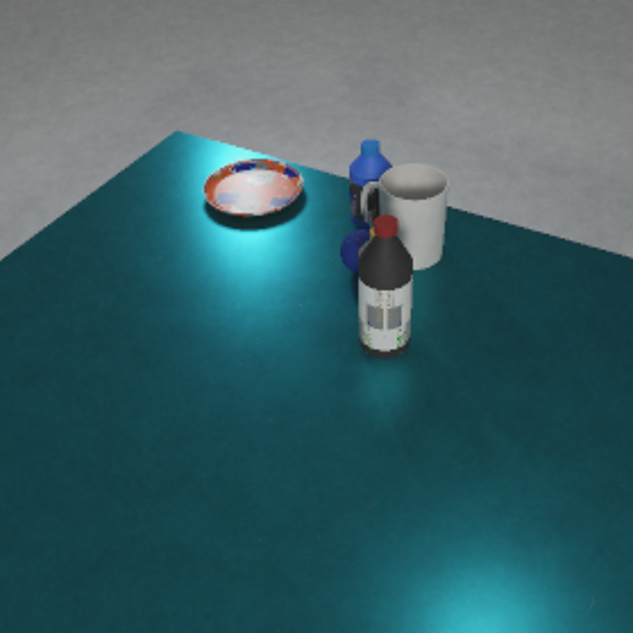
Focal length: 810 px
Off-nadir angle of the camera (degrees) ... 48
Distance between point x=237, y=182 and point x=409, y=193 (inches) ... 13.2
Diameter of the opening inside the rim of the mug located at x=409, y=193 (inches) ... 3.8
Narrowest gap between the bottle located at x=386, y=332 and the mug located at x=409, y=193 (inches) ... 4.8
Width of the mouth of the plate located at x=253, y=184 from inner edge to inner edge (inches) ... 6.6
